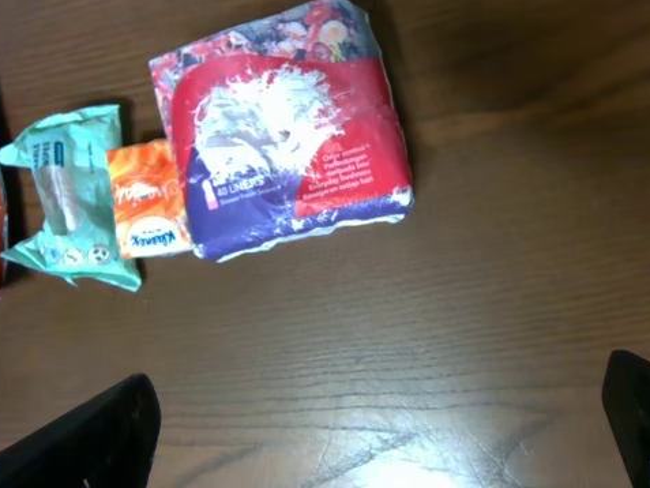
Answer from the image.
[request] What is the current distance between the fingertips and the orange packet at pixel (151, 233)? Measure in m. Use a full sentence.
[reply] Distance from the claw tips to the orange packet at pixel (151, 233) is estimated at 0.225 m.
[request] Give the fingertip-relative position of the teal packet at pixel (62, 146), gripper frame. Measure in m. Use a full sentence.
[reply] In the end effector's own frame, reaching the teal packet at pixel (62, 146) takes a move of 0.196 m to the left, 0.010 m up and 0.205 m forward.
